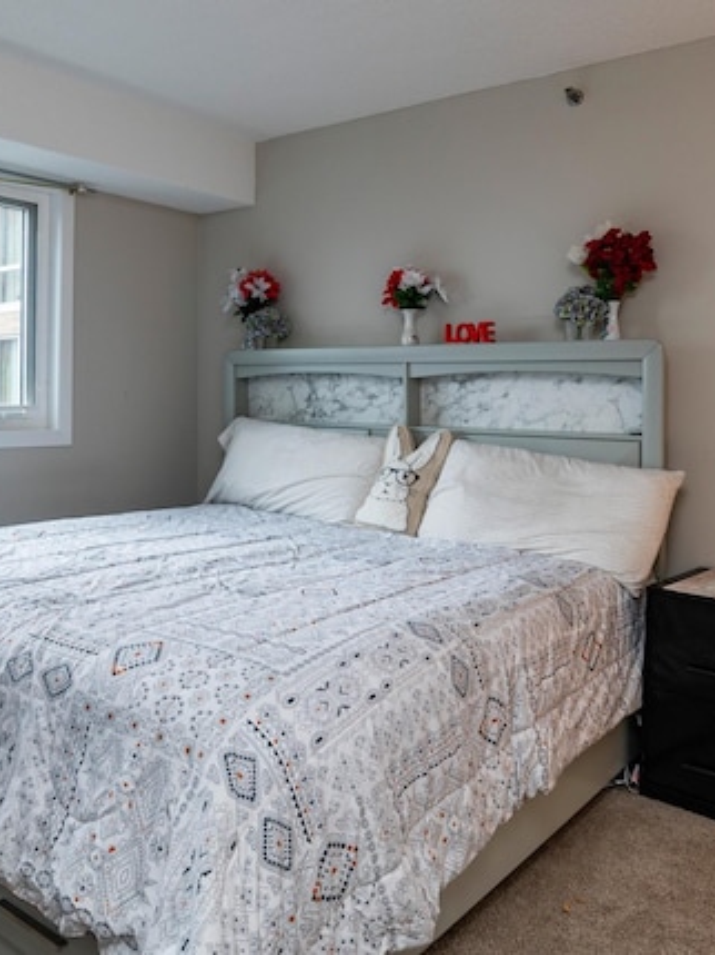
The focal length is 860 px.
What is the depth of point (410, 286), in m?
3.46
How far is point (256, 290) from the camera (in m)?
3.97
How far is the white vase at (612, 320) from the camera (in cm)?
299.0
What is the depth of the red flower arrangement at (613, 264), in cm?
292.2
